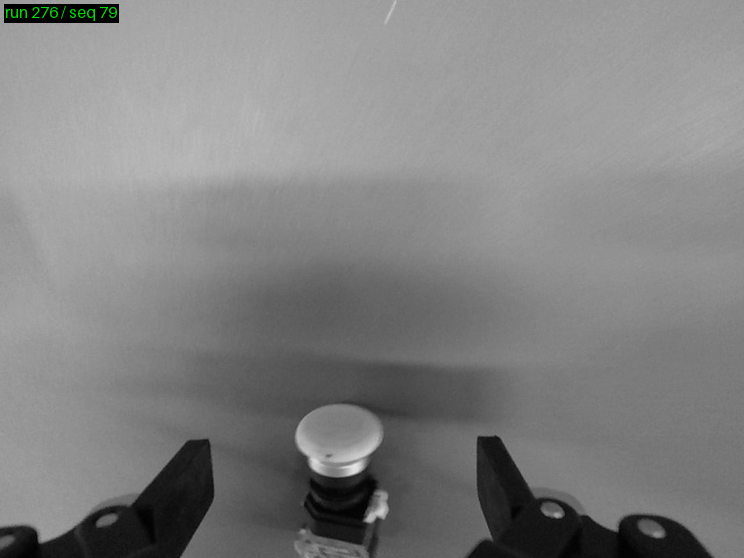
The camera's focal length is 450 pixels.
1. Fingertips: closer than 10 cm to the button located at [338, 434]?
yes
